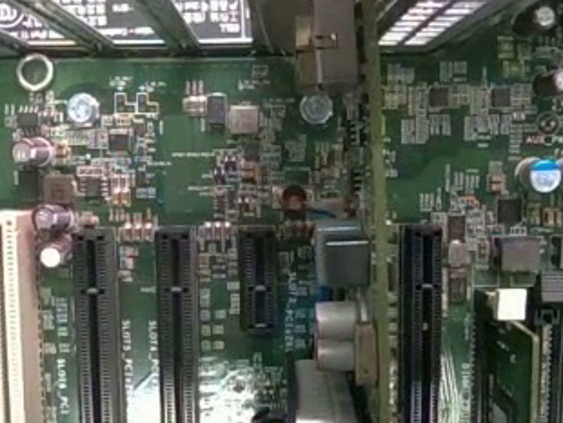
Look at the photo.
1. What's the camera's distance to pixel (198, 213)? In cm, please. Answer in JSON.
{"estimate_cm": 18.1}
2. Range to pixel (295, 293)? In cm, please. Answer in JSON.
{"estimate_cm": 18.4}
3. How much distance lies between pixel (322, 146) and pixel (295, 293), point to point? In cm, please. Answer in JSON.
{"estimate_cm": 3.8}
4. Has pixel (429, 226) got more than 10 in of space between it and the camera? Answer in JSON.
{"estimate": false}
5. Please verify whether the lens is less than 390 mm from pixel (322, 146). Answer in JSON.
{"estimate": true}
